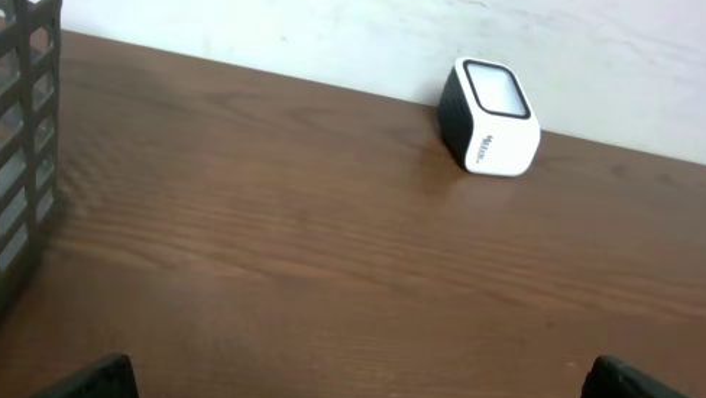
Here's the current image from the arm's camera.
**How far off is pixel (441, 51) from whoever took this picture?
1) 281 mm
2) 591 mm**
2

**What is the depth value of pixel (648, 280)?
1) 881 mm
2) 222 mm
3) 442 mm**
3

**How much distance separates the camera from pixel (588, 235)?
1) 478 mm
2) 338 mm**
1

